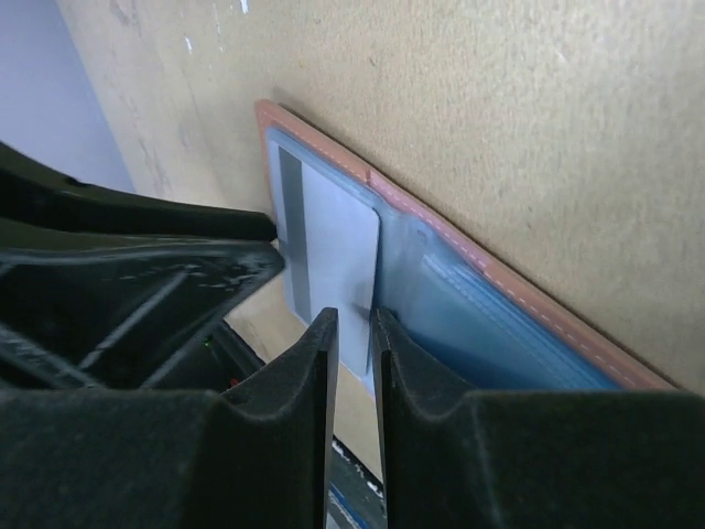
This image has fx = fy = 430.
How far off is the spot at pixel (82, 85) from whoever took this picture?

0.539 m, roughly.

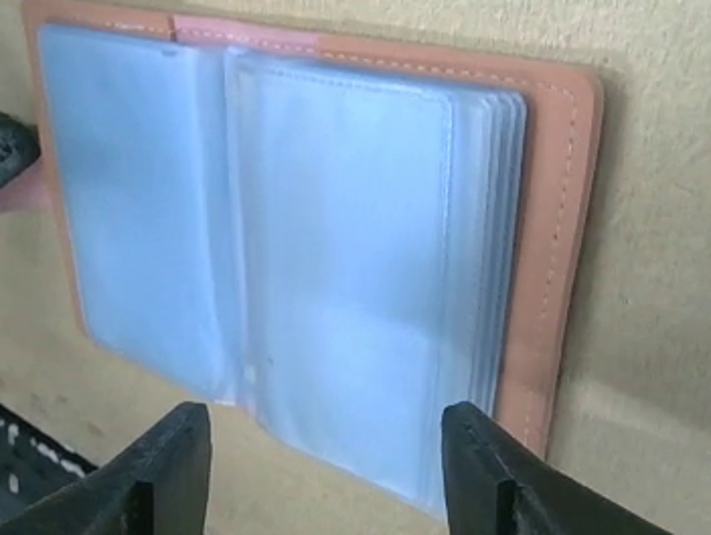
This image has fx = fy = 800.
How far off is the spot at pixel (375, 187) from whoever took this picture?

0.162 m, roughly.

